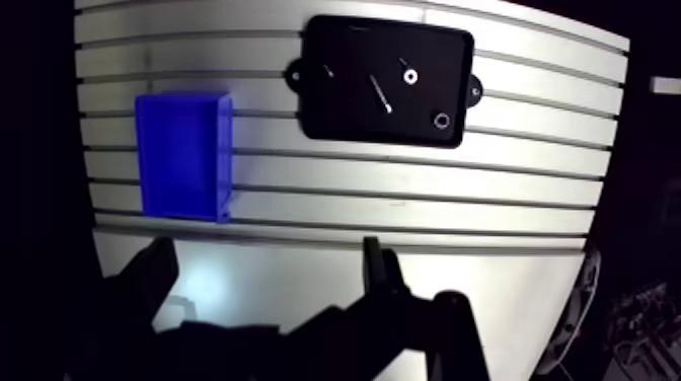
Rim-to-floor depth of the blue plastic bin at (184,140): 7.0cm
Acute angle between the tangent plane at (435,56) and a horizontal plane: 1 degree
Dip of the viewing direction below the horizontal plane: 70 degrees
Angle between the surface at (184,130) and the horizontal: 2 degrees
